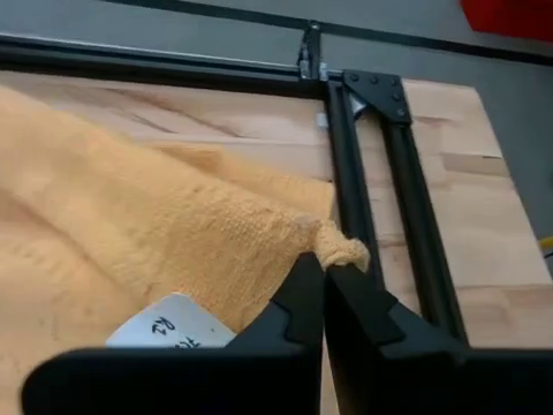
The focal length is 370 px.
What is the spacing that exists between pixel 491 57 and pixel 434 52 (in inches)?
12.17

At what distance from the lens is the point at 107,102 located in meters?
0.32

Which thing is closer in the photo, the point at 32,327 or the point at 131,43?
the point at 32,327

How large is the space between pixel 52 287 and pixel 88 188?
0.06 meters

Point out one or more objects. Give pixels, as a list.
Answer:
- white label [171, 323]

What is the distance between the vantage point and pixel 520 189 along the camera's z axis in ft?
4.49

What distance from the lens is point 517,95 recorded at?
160.9cm

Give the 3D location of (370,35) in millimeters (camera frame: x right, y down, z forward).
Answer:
(410, -751, 1598)

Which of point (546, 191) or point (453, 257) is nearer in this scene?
point (453, 257)

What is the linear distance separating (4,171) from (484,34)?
2.10m

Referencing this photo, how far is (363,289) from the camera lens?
0.08 m

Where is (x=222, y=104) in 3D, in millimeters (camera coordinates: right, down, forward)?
(-49, -94, 342)

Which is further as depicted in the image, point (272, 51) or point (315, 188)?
point (272, 51)

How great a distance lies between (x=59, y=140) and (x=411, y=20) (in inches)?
72.91

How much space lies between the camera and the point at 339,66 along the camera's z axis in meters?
1.47

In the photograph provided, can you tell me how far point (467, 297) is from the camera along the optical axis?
289mm

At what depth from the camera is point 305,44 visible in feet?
1.18

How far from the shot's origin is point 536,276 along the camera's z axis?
30.9 cm
